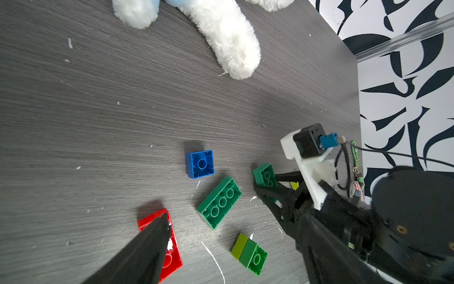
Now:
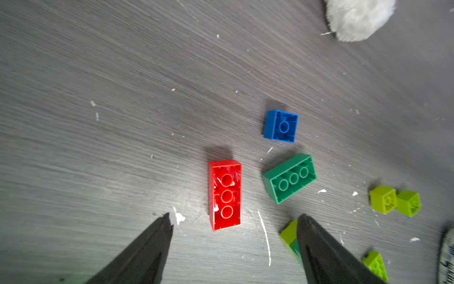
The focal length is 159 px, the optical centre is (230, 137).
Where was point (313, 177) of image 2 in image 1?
[239, 193]
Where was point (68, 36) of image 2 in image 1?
out of view
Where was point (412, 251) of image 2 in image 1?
hidden
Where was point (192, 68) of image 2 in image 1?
[96, 140]
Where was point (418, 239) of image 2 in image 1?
hidden
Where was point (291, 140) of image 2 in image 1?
[212, 172]
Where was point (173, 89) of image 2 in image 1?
[78, 167]
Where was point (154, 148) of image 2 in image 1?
[68, 234]
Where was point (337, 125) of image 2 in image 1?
[251, 142]
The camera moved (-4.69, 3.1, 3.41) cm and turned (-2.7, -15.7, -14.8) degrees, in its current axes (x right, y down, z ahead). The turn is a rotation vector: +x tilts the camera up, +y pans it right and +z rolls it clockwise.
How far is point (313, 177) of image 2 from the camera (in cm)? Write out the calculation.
Same point in image 1: (239, 193)
Lens distortion: small
With the camera's turn undone = (239, 193) rotated by (2.7, 15.7, 14.8) degrees = (269, 193)
Parallax in x = 269 − 313 = -44 px
Pixels from centre = 269 − 230 = 39 px
Depth = (focal length × move right − pixels from centre × move ahead) / parallax = (159 × (-4.69) − 39 × 3.41) / (-44) = (-745.71 − 132.99) / (-44) = -878.7 / (-44) = 20.0 cm
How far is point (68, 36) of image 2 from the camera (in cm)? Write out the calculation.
Same point in image 1: out of view, so can't triangulate
Depth by eye ≈ 12.9 cm
